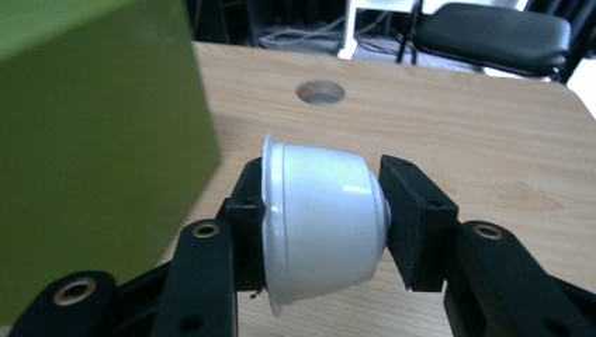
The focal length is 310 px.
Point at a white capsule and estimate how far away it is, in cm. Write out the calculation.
Location: (319, 216)
Edge pixels: (263, 226), (387, 226)
Size in the image = 387 - 263 = 124 px
Real size ≈ 3.3 cm
Distance = focal length · real size / size in the image = 310 · 3.3 / 124 = 8.2 cm
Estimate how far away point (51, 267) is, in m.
0.115
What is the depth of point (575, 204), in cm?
20.8
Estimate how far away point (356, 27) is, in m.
1.912
